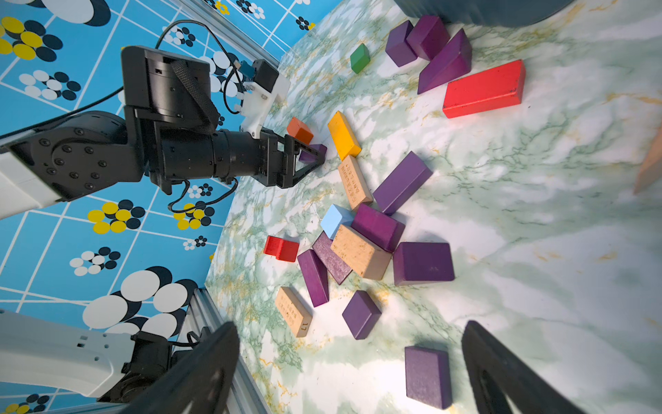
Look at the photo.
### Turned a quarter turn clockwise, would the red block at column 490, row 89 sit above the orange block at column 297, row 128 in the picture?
no

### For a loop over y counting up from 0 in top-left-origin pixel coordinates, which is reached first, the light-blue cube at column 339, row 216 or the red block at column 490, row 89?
the red block

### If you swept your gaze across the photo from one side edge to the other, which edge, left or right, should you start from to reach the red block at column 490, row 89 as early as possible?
right

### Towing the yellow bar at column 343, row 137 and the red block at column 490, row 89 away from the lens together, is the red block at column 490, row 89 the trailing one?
yes

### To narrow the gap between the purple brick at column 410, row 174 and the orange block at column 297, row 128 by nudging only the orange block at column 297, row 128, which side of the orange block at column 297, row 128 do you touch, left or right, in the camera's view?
left

